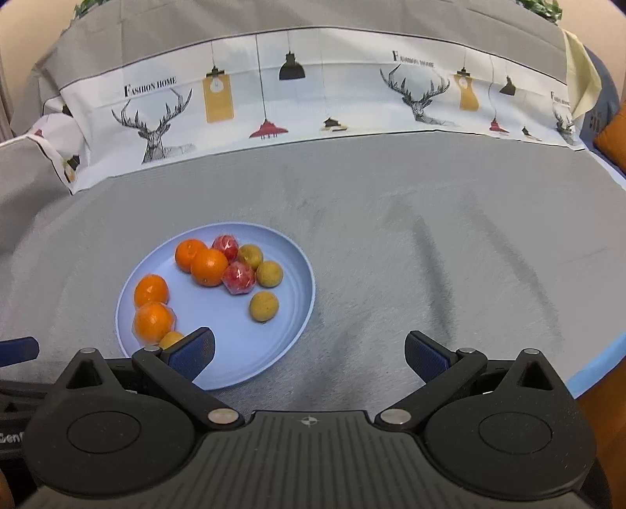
Operator: What is the depth value of the spot at pixel (558, 197)? (in cm) Tell me briefly.
Robot: I'd say 40.0 centimetres.
Operator: distance from camera to the spot at pixel (283, 272)? (in cm) Tell me briefly.
Robot: Approximately 29.2 centimetres.
Operator: What's the camera depth reading for the spot at pixel (505, 184)? (in cm) Tell me briefly.
Robot: Roughly 42.1 centimetres from the viewpoint.
Operator: Find the depth of the spot at pixel (323, 82). (in cm) Tell me briefly.
Robot: 55.8 centimetres.
Operator: Guess how far the spot at pixel (173, 315) is from the lens. (in cm) Tell me briefly.
Robot: Its depth is about 24.3 centimetres.
Operator: Is the spot at pixel (220, 89) further away from the camera than the spot at pixel (289, 361)? (yes/no)
Robot: yes
